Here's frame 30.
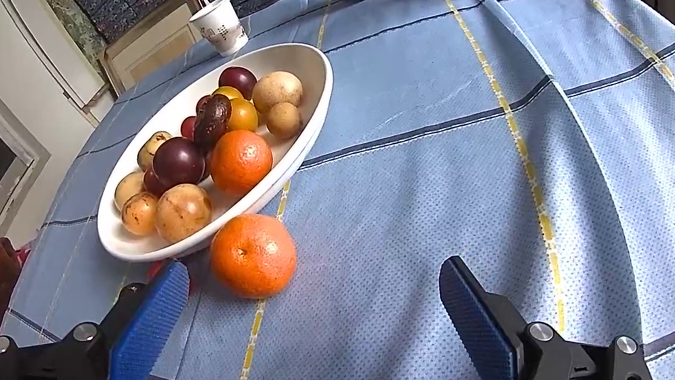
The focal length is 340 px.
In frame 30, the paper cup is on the left.
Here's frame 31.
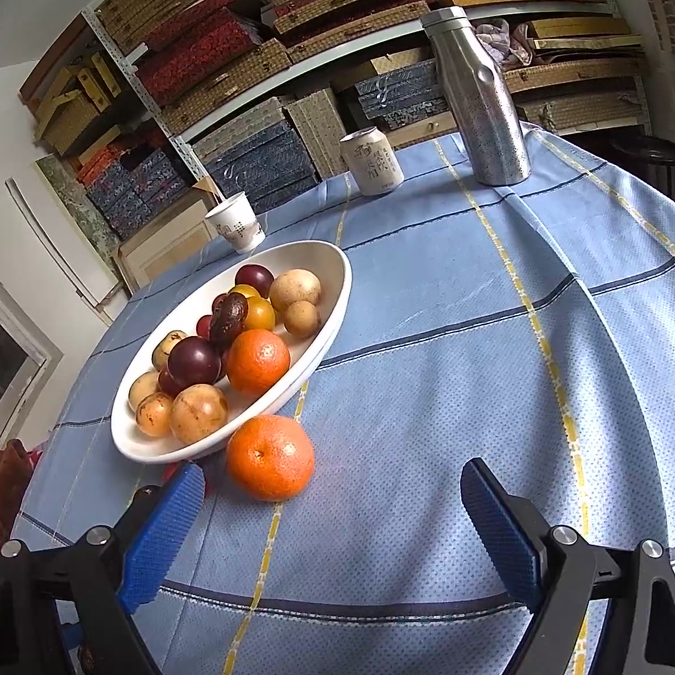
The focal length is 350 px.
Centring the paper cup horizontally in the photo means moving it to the right.
